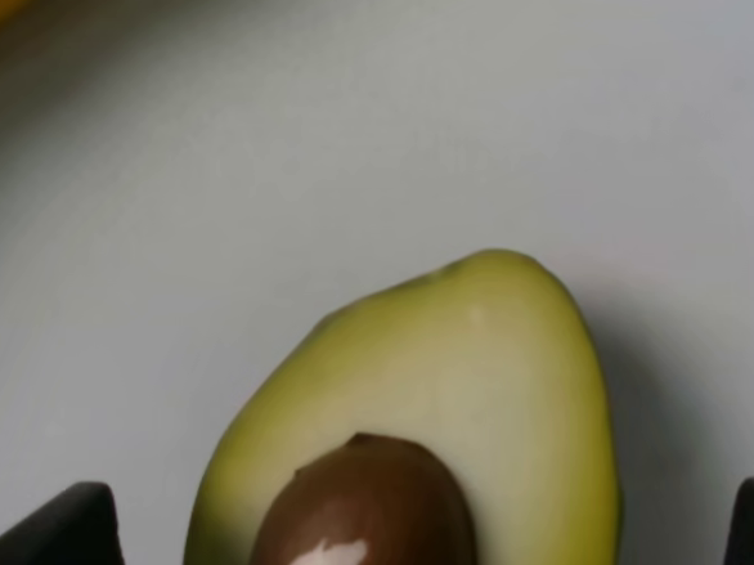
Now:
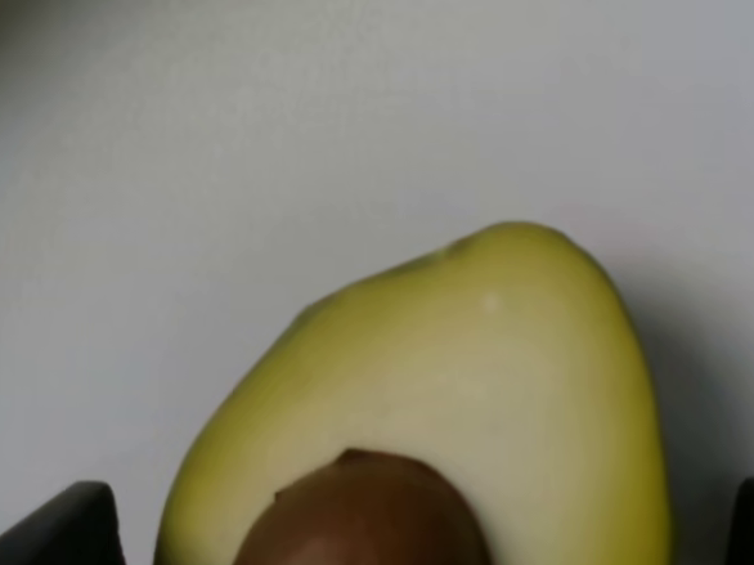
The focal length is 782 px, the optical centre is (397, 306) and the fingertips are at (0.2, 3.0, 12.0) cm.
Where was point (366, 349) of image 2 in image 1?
[373, 352]
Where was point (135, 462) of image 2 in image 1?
[162, 452]
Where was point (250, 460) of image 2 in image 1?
[274, 443]
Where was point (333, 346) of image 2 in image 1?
[346, 350]
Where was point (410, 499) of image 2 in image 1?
[408, 471]
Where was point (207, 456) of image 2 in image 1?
[238, 439]
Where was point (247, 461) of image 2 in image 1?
[272, 444]
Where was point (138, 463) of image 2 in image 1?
[164, 453]
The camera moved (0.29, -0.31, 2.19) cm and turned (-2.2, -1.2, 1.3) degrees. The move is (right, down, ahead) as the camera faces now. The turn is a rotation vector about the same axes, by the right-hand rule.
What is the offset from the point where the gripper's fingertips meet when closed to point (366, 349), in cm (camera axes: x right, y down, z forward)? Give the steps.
Match in image 1: (373, 352)
Lens distortion: small
Without the rotation = (373, 352) rotated by (2.2, 1.2, -1.3) degrees = (390, 322)
Disparity in y = 322 - 349 = -27 px
Pixels from centre = 322 - 306 = 16 px
Depth = (focal length × move down - pixels from centre × move ahead) / disparity = (782 × (-0.31) - 16 × 2.19) / (-27) = (-242.42 - 35.04) / (-27) = -277.46 / (-27) = 10.3 cm
Right of the camera = (x - centre x) × depth / focal length = (366 - 397) × 10.3 / 782 = -0.4 cm
Down from the camera = (y - centre y) × depth / focal length = (349 - 306) × 10.3 / 782 = 0.6 cm
From the fingertips = (right, down, depth) - fingertips = (-0.4, 0.6, 10.3) - (0.2, 3.0, 12.0) = (-0.6, -2.4, -1.7) cm
Between the fingers? no
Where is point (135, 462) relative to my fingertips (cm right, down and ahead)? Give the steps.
Match in image 1: (162, 452)
Lens distortion: small
Without the rotation = (162, 452) rotated by (2.2, 1.2, -1.3) degrees = (184, 425)
Disparity in x = 184 - 135 = 49 px
Pixels from centre = 184 - 397 = -213 px
Depth = (focal length × move right - pixels from centre × move ahead) / disparity = (782 × 0.29 - (-213) × 2.19) / 49 = (226.78 - (-466.47)) / 49 = 693.25 / 49 = 14.1 cm
Right of the camera = (x - centre x) × depth / focal length = (135 - 397) × 14.1 / 782 = -4.7 cm
Down from the camera = (y - centre y) × depth / focal length = (462 - 306) × 14.1 / 782 = 2.8 cm
From the fingertips = (right, down, depth) - fingertips = (-4.7, 2.8, 14.1) - (0.2, 3.0, 12.0) = (-4.9, -0.2, 2.1) cm
Between the fingers? no
